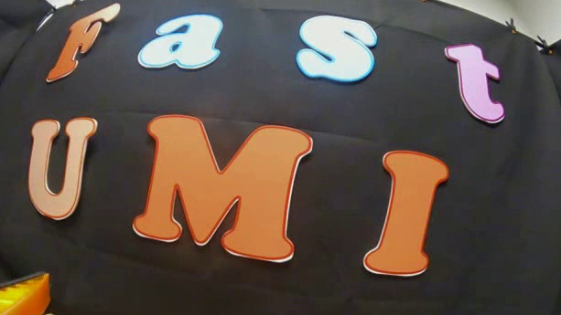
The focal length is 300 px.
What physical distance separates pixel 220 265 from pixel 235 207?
141 mm

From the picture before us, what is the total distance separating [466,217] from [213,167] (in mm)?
568

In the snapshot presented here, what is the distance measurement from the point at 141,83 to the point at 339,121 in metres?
0.489

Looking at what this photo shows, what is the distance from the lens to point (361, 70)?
0.639 m

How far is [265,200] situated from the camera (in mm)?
569

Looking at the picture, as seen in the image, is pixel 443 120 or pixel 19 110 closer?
pixel 443 120

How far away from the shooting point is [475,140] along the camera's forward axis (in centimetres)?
59.4

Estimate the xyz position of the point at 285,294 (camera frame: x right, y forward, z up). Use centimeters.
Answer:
(1.3, 54.2, -31.6)

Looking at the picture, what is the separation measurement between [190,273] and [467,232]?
0.626 metres

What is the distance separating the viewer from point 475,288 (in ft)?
1.711

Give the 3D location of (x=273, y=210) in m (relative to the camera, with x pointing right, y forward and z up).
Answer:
(-0.014, 0.565, -0.117)

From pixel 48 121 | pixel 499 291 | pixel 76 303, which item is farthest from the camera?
pixel 48 121

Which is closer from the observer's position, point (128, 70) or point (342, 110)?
point (342, 110)

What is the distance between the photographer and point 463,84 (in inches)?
24.52

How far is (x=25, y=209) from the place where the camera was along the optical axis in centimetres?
59.6

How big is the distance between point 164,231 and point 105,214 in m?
0.165

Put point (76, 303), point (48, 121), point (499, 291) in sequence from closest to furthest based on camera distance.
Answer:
point (499, 291)
point (76, 303)
point (48, 121)

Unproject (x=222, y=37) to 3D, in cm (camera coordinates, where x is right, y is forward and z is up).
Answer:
(-13.8, 69.2, 35.5)

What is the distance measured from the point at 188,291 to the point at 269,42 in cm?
68.3

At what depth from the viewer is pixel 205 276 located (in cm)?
55.5

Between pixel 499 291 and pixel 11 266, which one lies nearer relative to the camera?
pixel 499 291

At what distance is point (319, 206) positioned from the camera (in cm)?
56.8

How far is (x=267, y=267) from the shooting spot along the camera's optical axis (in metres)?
0.551
